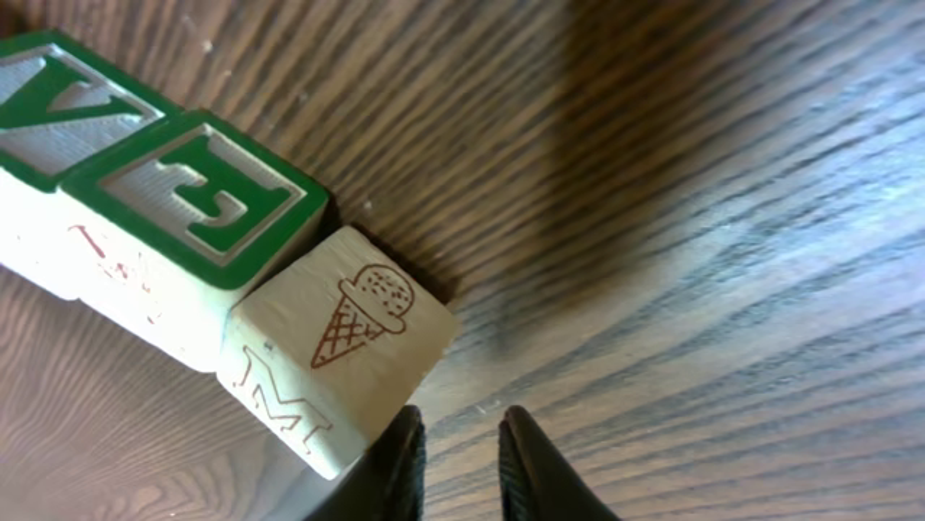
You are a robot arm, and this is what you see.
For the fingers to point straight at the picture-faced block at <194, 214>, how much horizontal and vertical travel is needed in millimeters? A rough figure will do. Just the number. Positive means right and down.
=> [-42, -46]
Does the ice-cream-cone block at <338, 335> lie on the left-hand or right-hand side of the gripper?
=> left
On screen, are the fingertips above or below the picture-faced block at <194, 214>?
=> below
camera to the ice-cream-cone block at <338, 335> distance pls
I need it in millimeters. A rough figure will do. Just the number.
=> 77
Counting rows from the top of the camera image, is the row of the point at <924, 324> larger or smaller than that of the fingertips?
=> smaller
